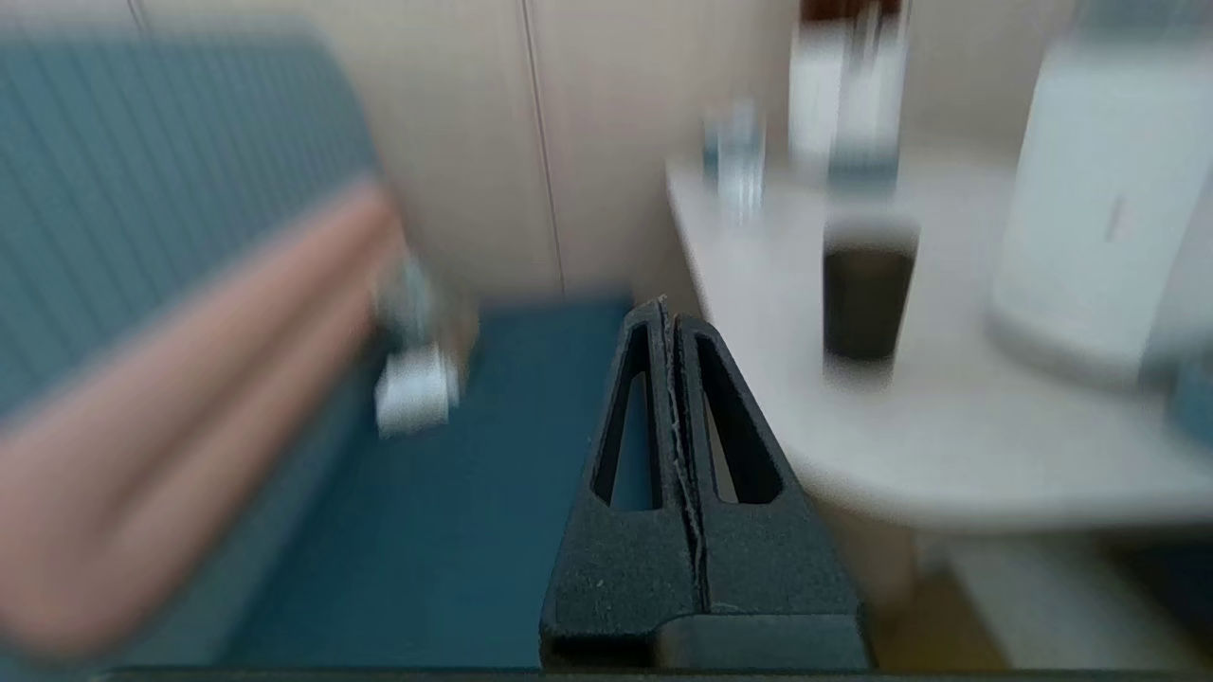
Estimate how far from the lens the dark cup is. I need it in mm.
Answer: The distance from the camera to the dark cup is 518 mm.
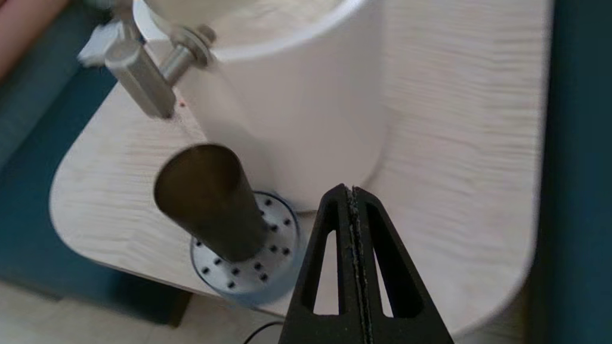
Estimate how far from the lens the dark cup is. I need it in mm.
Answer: The distance from the camera to the dark cup is 340 mm.
